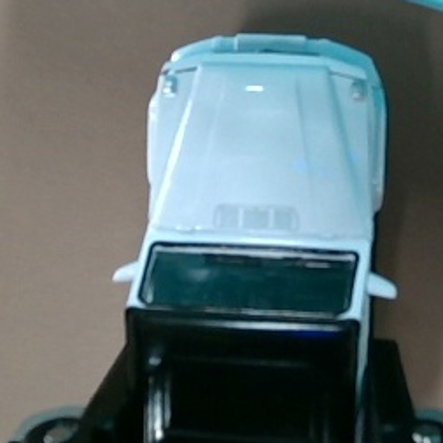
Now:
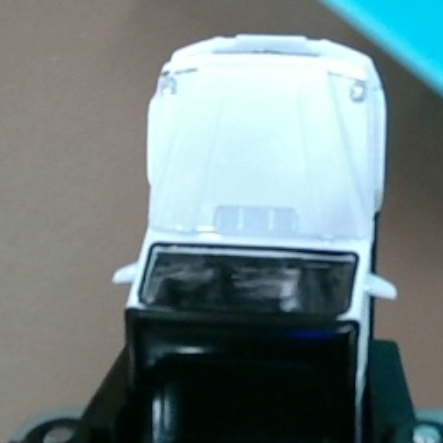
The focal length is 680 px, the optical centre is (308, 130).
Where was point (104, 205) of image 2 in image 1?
[46, 407]
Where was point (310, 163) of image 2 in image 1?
moved
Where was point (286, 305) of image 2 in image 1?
moved
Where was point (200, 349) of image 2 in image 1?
moved
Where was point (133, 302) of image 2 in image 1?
moved
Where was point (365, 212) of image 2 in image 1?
moved
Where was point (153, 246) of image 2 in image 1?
moved
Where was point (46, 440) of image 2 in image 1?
on the gripper
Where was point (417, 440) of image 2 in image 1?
on the gripper
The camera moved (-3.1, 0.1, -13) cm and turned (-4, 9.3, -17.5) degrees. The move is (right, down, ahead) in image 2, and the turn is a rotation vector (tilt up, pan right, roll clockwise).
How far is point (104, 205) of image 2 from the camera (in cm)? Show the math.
Same point in image 1: (46, 407)
Lens distortion: small
Without the rotation = (46, 407) rotated by (4, -9.3, 17.5) degrees = (-153, 262)
Disparity in x = -153 - 104 = -257 px
Pixels from centre = -153 - 308 = -461 px
Depth = (focal length * move right - pixels from centre * move ahead) / disparity = (680 * (-3.1) - (-461) * (-13)) / (-257) = (-2108 - 5993) / (-257) = -8101 / (-257) = 31.5 cm
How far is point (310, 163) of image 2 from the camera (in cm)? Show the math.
Same point in image 1: it moved, so can't triangulate
Depth by eye ≈ 14.2 cm
